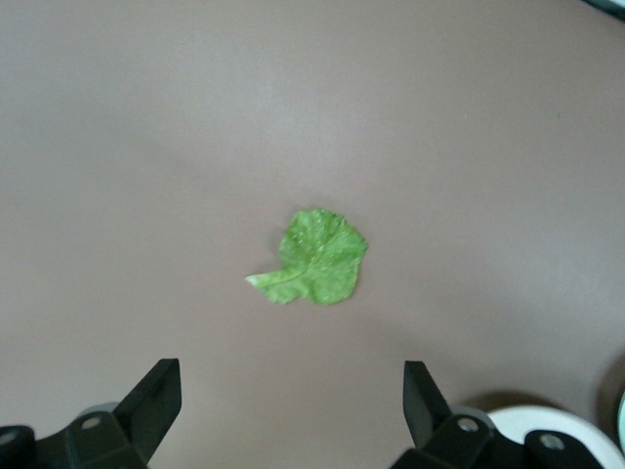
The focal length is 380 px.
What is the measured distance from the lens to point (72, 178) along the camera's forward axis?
56.8 centimetres

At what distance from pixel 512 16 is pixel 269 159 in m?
0.342

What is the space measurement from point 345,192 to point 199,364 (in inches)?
13.16

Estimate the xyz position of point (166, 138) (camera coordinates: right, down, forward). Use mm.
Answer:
(-212, -143, 536)

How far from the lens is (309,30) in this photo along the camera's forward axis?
1.595ft

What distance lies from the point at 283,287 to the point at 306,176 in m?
0.156

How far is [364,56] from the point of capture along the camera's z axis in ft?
1.568

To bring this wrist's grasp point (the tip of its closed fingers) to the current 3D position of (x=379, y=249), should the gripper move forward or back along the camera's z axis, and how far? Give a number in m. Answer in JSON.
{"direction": "forward", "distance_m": 0.337}

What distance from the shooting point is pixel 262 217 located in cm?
52.4

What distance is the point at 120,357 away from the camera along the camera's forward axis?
0.588 m

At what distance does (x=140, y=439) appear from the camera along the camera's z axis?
117mm

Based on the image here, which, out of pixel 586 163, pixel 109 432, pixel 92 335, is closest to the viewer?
pixel 109 432

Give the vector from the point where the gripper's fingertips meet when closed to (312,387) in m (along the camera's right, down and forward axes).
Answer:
(0.005, 0.150, 0.375)

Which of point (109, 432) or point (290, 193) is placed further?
point (290, 193)

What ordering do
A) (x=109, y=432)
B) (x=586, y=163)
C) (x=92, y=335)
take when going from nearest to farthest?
(x=109, y=432)
(x=586, y=163)
(x=92, y=335)

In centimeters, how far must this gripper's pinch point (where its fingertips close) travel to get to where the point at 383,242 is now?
35.5

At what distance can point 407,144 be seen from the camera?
18.92 inches

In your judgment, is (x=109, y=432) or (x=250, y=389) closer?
(x=109, y=432)

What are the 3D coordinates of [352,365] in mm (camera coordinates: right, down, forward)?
(51, 176, 525)

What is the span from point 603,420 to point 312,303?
0.397 m

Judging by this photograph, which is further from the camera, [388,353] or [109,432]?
[388,353]

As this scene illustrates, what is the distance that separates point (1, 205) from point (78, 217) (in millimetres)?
139

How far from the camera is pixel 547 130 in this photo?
0.451 meters

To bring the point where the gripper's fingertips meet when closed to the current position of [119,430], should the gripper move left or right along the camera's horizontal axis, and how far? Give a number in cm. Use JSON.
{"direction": "left", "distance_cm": 4.3}

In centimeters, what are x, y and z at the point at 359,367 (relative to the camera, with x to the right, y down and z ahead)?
(6.1, 17.9, 52.3)

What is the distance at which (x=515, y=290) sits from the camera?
47.7 cm

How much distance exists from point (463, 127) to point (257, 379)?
17.49 inches
